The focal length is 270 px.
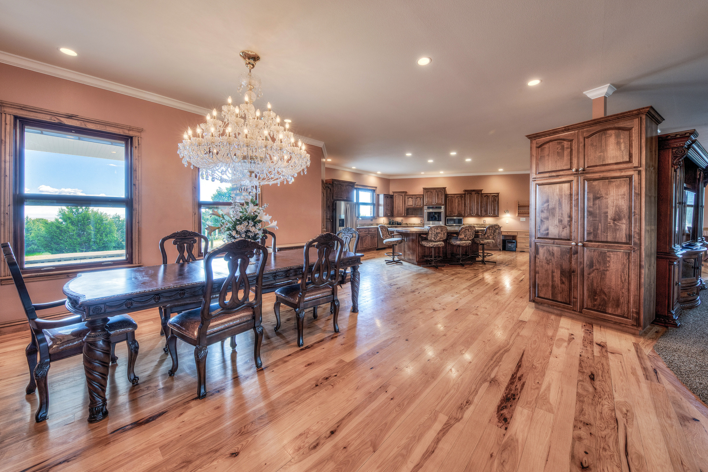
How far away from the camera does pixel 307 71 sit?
10.0 ft

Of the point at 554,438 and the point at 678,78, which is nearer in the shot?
the point at 554,438

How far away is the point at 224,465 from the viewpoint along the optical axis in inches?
52.8

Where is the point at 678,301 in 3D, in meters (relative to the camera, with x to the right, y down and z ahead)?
(4.09, 0.83, 3.56)

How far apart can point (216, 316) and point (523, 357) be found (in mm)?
2615

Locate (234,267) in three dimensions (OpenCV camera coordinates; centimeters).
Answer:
(-87, 23, 193)

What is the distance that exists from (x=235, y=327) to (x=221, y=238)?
7.32 feet

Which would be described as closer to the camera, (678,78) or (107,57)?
(107,57)

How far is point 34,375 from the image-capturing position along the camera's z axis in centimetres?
158

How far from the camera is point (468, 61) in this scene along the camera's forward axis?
290 centimetres

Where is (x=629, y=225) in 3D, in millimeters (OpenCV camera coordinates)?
(2907, -111, 2975)

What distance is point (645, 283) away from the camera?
2.99 metres

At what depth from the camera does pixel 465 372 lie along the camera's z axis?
2211 millimetres

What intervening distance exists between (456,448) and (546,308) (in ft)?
9.71

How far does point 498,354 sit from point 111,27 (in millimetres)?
4465

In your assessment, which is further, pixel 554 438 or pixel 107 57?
pixel 107 57

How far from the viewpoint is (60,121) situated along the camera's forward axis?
2.99 m

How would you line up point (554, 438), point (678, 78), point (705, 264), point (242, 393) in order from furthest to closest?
point (705, 264), point (678, 78), point (242, 393), point (554, 438)

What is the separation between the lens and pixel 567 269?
3.43 m

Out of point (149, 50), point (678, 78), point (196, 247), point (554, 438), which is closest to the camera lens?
point (554, 438)

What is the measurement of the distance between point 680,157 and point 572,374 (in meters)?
2.87

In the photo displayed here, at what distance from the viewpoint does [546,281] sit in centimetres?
364

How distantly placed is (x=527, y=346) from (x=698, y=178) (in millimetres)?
4313
